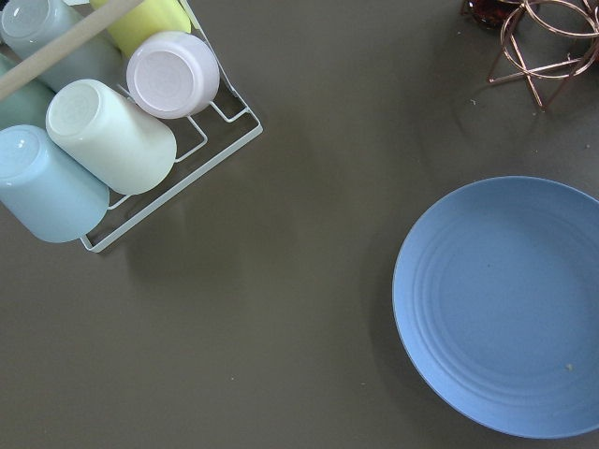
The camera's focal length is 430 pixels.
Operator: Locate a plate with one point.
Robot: (505, 310)
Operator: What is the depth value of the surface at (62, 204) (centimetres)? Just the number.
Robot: 35.6
